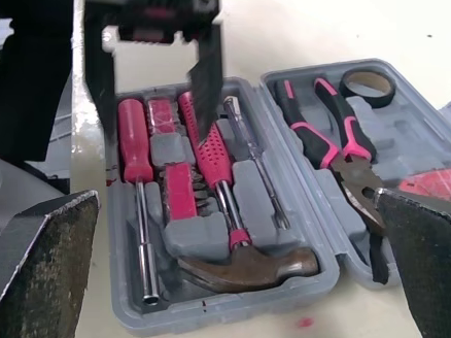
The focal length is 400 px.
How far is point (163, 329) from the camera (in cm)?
20.4
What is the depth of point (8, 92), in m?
0.830
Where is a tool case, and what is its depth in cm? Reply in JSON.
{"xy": [419, 139], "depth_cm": 28.6}
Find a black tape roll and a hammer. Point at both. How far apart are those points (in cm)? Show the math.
Black tape roll: at (357, 77), depth ~ 33.5 cm
Hammer: at (252, 270), depth ~ 21.7 cm
Offset in the image plane ~ 16.9 cm
Depth offset = 33.5 - 21.7 = 11.8 cm
Total distance = sqrt(offset in the image plane**2 + depth offset**2) = sqrt(16.9**2 + 11.8**2) = 20.6 cm
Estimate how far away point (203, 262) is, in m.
0.226
